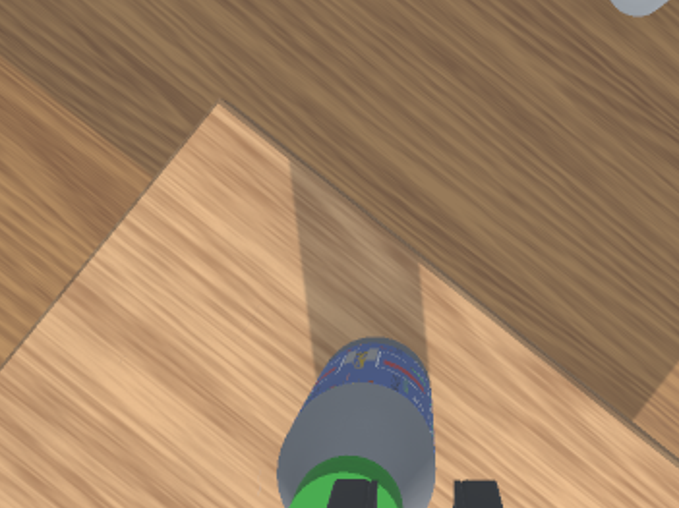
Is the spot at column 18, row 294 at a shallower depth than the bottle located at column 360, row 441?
No
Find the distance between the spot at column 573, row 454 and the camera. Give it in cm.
Roughly 33.5 centimetres
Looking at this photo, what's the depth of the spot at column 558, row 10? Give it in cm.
Roughly 106.3 centimetres
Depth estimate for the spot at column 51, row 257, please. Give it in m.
Roughly 1.165 metres
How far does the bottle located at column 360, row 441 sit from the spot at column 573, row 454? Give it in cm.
Roughly 14.9 centimetres
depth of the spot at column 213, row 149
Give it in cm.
Roughly 34.2 centimetres
